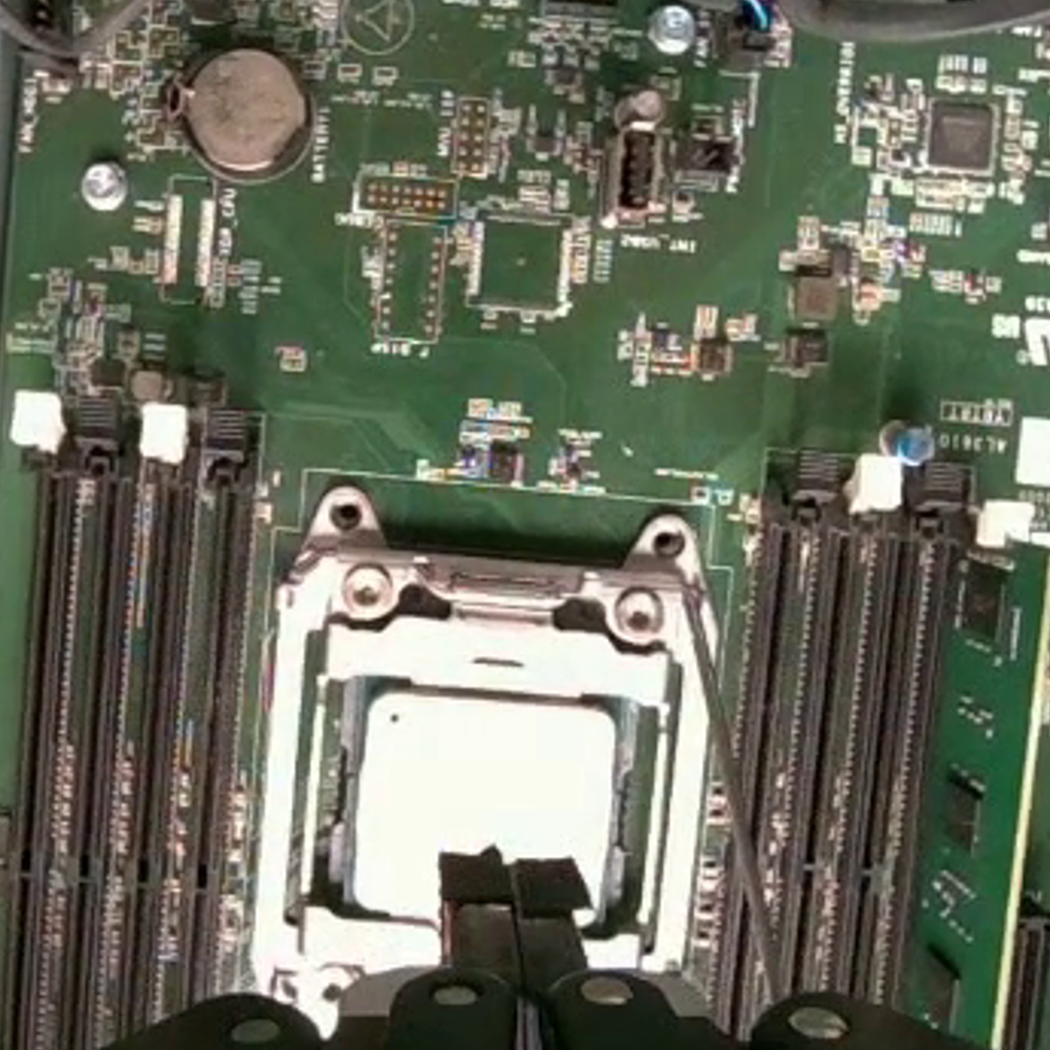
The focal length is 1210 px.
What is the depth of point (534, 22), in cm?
20.6
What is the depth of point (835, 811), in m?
0.209
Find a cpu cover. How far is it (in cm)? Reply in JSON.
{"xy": [488, 595], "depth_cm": 20.3}
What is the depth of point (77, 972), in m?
0.210
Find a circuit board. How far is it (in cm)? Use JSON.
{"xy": [470, 86], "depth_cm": 20.6}
